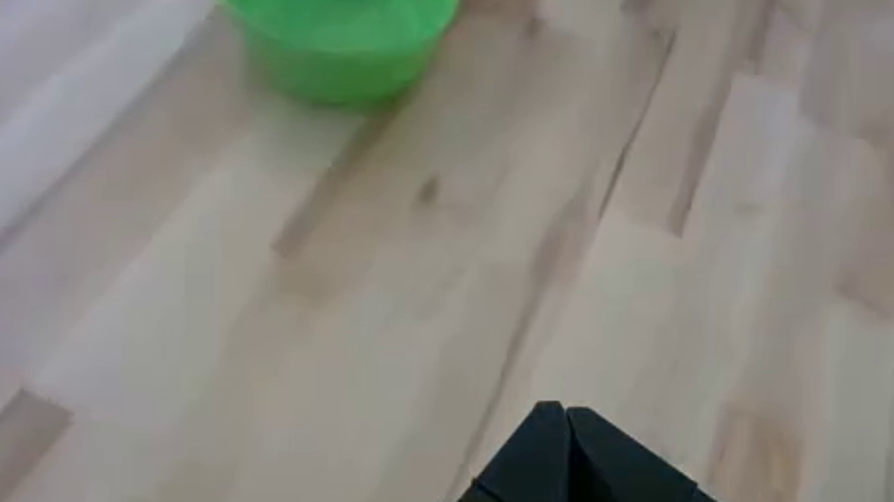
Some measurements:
Operator: How much further along its pointing direction must the tool tip go to reach the level of the green bowl at (344, 16)?
A: 27.6 centimetres
B: 47.0 centimetres
Robot: A
Operator: How far should the hand move laterally to line up with the green bowl at (344, 16)?
A: right 9.7 centimetres
B: left 9.7 centimetres
Robot: B
